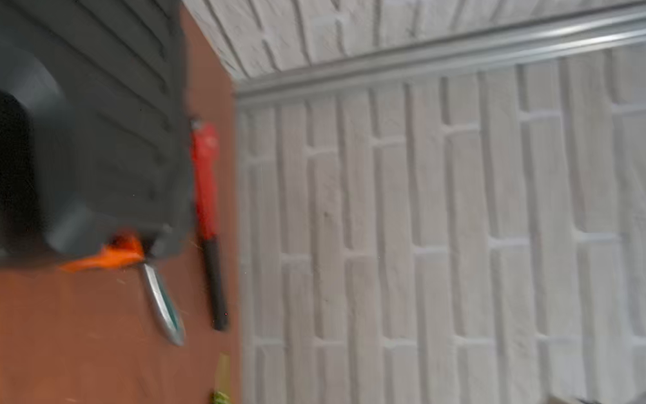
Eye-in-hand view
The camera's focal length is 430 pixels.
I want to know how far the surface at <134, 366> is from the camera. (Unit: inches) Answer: 11.1 in
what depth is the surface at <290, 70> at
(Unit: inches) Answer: 26.9 in
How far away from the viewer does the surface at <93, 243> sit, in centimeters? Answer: 13.9 cm
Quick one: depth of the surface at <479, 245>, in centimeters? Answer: 64.0 cm
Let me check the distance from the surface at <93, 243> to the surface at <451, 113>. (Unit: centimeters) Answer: 59.8 cm
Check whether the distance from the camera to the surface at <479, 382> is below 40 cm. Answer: No
